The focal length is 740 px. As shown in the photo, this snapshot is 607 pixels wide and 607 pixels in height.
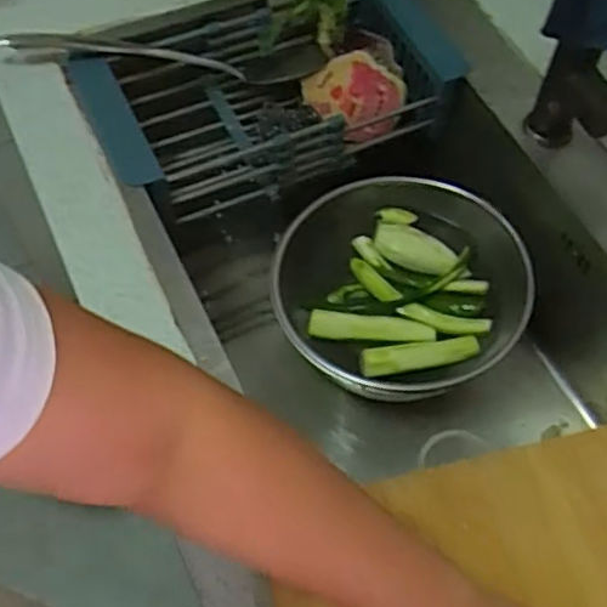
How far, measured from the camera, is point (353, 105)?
80.9cm

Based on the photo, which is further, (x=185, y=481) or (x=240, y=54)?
(x=240, y=54)

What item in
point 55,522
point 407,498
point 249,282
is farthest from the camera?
point 55,522

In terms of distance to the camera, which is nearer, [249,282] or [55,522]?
[249,282]

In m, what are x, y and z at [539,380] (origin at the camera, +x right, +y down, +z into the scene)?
(0.255, 0.083, 0.781)

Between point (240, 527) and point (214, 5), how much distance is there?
26.14 inches

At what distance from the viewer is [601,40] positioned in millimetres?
512

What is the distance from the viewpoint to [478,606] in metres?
0.389

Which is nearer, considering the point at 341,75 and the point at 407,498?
the point at 407,498

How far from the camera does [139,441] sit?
318 millimetres

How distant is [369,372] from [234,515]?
0.366m

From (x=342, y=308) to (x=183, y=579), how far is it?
710 millimetres

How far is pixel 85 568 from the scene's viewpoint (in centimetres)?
123.6

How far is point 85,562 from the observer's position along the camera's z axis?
1235 millimetres

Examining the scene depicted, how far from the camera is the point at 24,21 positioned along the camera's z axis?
842 millimetres

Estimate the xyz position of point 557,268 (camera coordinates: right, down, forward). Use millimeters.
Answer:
(258, -35, 735)

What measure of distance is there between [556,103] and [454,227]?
0.166m

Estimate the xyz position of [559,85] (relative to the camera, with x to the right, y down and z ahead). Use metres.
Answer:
(0.237, -0.202, 0.676)

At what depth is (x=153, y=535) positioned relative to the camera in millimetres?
1233

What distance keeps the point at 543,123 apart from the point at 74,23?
1.730ft

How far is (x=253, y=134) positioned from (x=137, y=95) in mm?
139

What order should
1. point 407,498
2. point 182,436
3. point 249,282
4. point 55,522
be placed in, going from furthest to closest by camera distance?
point 55,522 > point 249,282 > point 407,498 > point 182,436

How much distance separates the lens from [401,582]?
37.5cm
